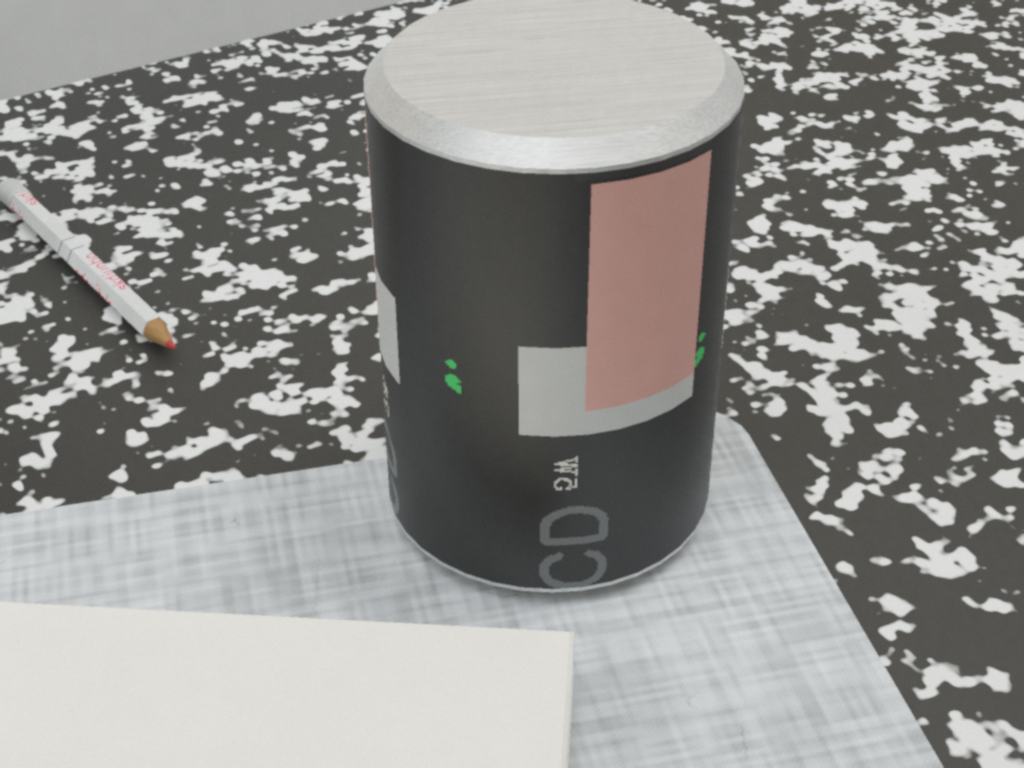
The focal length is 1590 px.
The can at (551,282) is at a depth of twenty-nine centimetres.
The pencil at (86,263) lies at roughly forty-five centimetres from the camera.
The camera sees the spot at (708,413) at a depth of thirty-four centimetres.
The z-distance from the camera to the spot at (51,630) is thirty-one centimetres.
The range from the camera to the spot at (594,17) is thirty-two centimetres.
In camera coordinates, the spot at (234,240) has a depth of forty-seven centimetres.
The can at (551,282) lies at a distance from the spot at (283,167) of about twenty-three centimetres.
